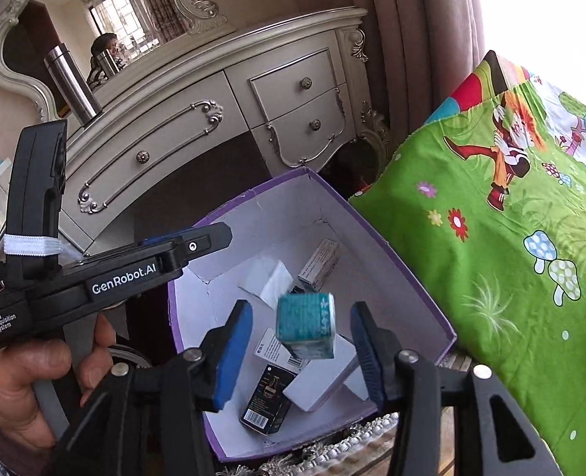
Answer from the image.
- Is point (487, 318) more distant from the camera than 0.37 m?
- No
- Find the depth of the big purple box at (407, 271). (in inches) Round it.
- Around 9 in.
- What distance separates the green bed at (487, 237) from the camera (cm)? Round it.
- It's roughly 22 cm from the lens.
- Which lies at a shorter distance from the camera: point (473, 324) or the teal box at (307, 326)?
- I'd say the teal box at (307, 326).
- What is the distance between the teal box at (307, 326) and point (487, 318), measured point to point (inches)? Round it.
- 7 in
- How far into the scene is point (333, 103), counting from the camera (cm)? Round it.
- Its depth is about 57 cm.
